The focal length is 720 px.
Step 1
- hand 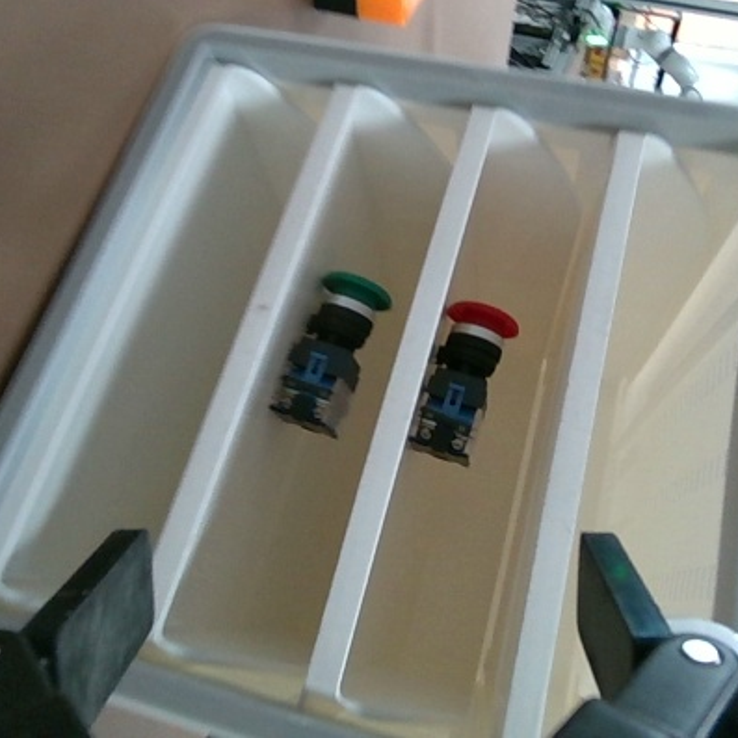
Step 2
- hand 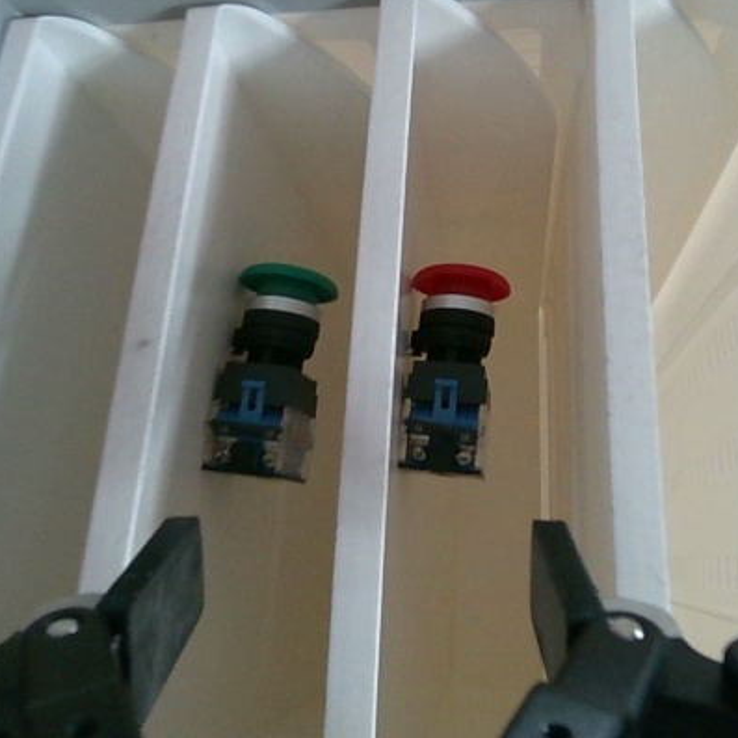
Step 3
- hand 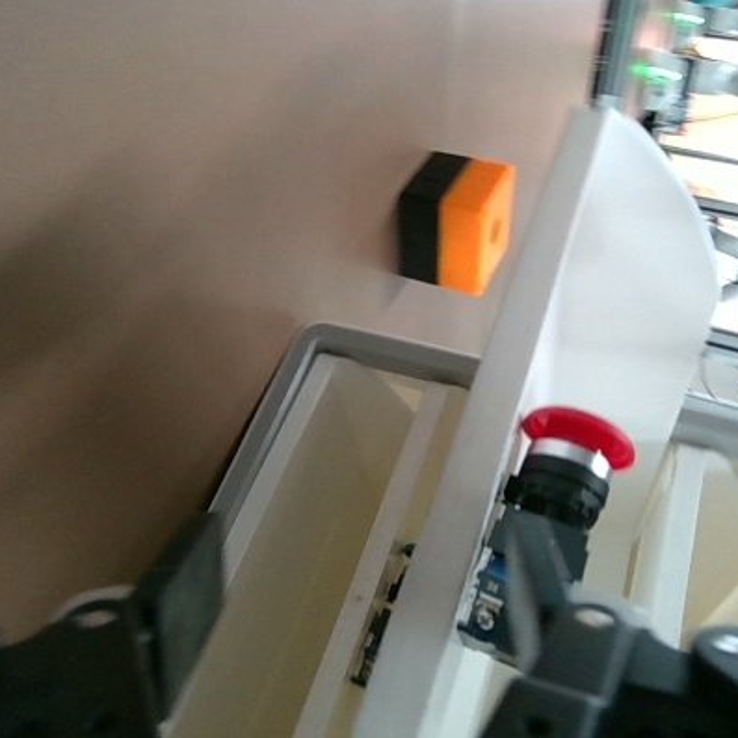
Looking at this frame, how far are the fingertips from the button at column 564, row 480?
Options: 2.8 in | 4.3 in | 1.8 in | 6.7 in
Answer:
2.8 in
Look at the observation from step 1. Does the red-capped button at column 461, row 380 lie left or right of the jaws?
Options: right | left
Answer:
right
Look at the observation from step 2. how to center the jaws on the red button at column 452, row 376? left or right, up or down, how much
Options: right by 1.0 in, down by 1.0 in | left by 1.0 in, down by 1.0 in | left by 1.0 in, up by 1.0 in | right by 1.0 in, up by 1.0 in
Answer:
right by 1.0 in, up by 1.0 in
